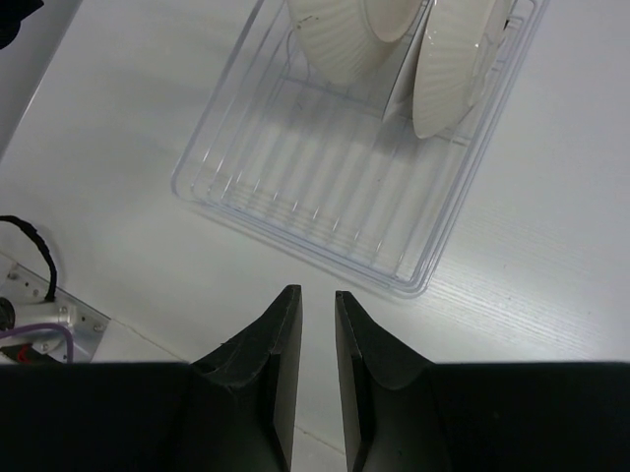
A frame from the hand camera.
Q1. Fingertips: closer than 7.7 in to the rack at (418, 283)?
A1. no

